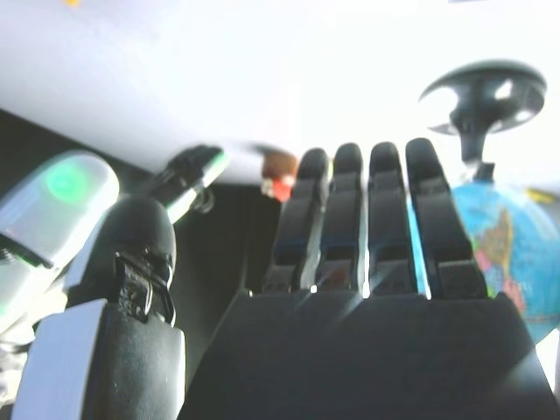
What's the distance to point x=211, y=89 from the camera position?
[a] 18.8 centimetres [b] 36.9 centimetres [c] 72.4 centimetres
[b] 36.9 centimetres
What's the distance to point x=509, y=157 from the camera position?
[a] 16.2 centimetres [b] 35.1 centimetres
[b] 35.1 centimetres
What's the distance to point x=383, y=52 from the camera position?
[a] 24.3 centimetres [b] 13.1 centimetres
[a] 24.3 centimetres
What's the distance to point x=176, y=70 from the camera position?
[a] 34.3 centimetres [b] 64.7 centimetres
[a] 34.3 centimetres
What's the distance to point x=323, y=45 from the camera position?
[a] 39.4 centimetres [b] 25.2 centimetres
[b] 25.2 centimetres
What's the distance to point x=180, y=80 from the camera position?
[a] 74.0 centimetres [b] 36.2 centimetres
[b] 36.2 centimetres
